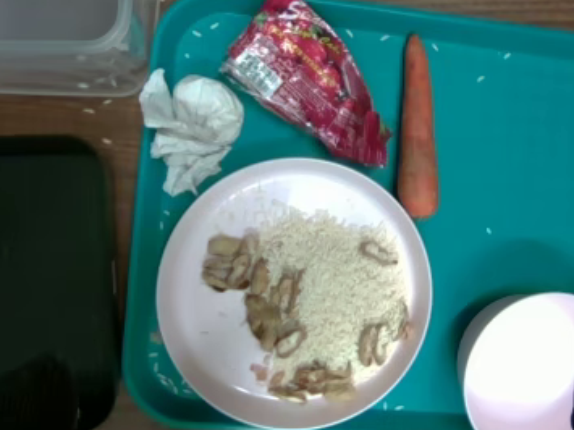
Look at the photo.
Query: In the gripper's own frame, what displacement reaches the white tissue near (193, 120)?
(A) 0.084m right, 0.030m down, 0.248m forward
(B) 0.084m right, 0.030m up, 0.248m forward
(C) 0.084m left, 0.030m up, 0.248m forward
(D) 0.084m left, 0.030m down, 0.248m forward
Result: D
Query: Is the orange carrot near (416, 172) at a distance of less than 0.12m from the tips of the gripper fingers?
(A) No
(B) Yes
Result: A
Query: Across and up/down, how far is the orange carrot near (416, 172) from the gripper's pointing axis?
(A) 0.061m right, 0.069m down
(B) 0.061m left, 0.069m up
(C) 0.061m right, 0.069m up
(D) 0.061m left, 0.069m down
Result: A
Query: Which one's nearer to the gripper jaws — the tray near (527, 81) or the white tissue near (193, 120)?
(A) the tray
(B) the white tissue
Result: B
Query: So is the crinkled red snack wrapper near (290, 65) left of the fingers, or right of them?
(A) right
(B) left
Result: B
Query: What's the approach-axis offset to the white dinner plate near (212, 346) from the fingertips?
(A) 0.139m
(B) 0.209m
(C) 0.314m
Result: B
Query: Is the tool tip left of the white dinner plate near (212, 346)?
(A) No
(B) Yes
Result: A
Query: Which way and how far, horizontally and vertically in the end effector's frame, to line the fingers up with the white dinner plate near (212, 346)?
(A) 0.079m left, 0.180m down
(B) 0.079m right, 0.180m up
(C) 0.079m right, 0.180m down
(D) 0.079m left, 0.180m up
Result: A
